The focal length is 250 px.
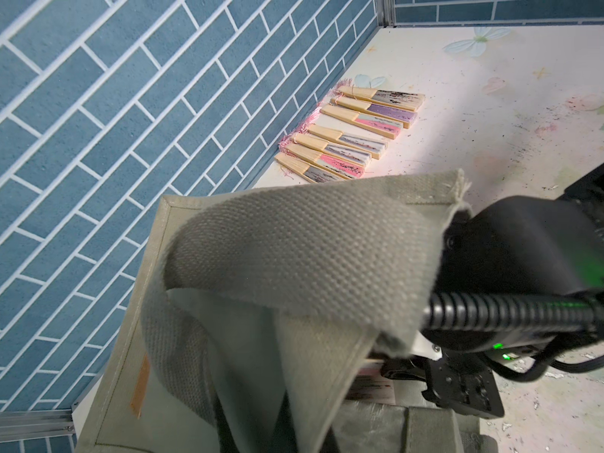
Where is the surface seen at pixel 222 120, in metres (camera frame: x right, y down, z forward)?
(-0.158, -0.195, 0.518)

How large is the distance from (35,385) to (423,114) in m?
0.89

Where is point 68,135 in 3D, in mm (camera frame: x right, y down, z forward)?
(-337, -122, 374)

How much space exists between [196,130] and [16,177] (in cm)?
25.9

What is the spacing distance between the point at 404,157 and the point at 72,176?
54.9 cm

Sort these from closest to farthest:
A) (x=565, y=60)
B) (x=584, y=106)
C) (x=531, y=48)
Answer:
(x=584, y=106) → (x=565, y=60) → (x=531, y=48)

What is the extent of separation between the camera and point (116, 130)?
41.0 cm

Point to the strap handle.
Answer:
(300, 250)

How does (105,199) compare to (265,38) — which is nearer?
(105,199)

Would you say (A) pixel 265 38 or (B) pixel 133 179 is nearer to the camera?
(B) pixel 133 179

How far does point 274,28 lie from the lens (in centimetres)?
52.2

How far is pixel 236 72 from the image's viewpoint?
19.72 inches

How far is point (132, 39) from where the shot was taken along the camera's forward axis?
38.6 centimetres

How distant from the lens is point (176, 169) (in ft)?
1.62

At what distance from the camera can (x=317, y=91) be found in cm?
65.4

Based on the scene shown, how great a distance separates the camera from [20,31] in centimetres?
31.6

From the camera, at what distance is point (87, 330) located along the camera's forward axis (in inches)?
19.34

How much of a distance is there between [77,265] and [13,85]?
256 mm
